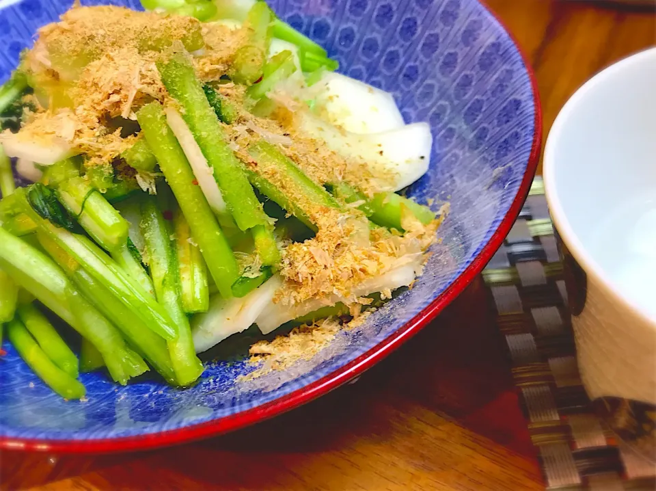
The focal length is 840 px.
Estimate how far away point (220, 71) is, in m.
0.184
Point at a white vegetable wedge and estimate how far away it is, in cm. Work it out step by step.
Pixel: (313, 304)
Edge pixels: (256, 323), (419, 267)
Size in the image = √((419 − 256)² + (323 − 267)²) = 172 px
Real size ≈ 3.6 cm
Distance from the camera = focal length × real size / size in the image = 840 × 3.6 / 172 = 17.6 cm
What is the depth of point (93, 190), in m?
0.171
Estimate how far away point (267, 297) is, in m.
0.174
